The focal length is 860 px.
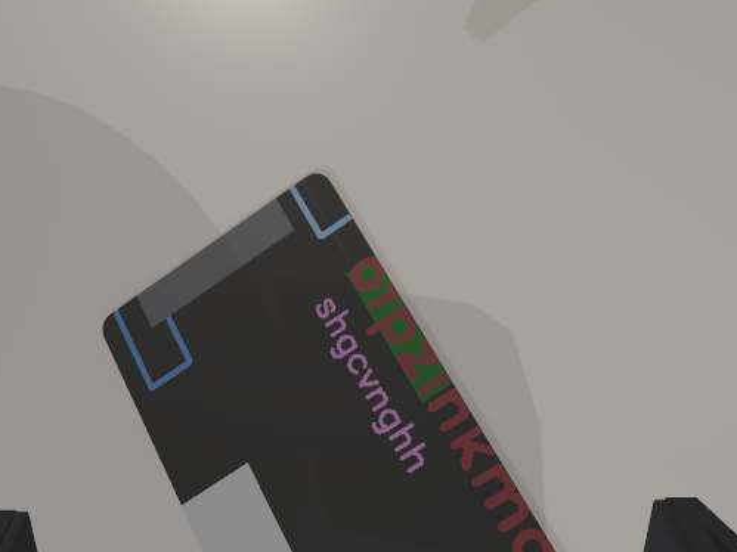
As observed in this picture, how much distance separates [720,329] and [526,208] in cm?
3.6

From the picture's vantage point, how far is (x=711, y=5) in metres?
0.143

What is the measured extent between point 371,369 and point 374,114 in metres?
0.047

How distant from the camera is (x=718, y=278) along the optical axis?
13.6cm

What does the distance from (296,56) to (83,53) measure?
1.95 inches

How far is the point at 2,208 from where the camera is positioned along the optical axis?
7.10 inches

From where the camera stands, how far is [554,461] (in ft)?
0.456

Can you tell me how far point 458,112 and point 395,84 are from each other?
0.045 ft

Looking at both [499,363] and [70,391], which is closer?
[499,363]

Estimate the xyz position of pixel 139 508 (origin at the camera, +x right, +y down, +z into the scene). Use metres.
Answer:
(-0.042, 0.043, 0.159)

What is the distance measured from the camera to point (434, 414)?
0.476 feet

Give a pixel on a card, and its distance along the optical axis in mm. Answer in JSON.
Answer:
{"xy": [328, 443], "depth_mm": 150}

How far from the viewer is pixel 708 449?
133 mm

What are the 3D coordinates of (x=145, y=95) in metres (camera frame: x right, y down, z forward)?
(-0.046, -0.037, 0.174)

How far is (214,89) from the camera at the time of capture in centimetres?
17.0

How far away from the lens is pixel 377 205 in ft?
0.509
